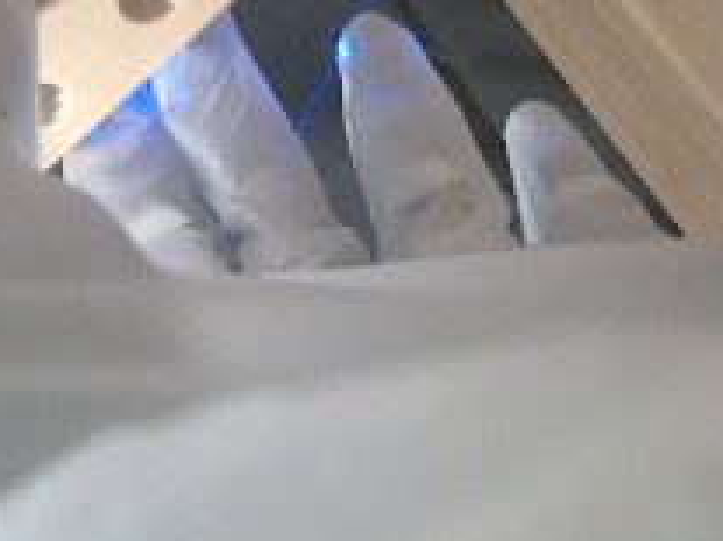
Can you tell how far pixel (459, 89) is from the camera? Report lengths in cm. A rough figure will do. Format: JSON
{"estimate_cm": 52}
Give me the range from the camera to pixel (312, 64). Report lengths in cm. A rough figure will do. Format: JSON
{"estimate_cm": 54}
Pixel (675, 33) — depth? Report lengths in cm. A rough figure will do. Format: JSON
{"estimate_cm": 30}
